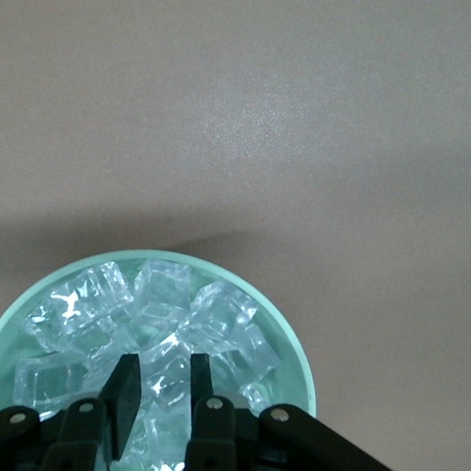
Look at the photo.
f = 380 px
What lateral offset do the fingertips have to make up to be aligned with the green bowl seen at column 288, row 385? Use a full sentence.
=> The off-center distance of the green bowl seen at column 288, row 385 from the gripper centerline is 5 centimeters right.
